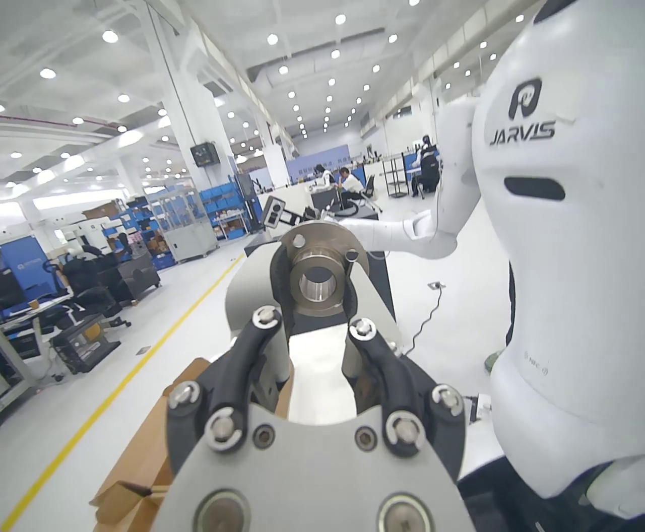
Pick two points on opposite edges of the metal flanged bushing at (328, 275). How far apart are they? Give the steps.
Real size ~ 5.2 cm
Endpoints: (318, 220), (336, 313)
Size in the image = sqrt((336 - 318)**2 + (313 - 220)**2) = 95 px
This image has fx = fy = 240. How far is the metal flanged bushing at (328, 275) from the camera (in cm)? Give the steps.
Depth = focal length * real size / size in the image = 240 * 5.2 / 95 = 13.1 cm
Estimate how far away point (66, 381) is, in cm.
218.2
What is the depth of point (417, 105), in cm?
654.4
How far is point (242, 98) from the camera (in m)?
6.155
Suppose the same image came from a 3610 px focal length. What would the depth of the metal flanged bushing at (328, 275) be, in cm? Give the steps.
Depth = focal length * real size / size in the image = 3610 * 5.2 / 95 = 197.6 cm
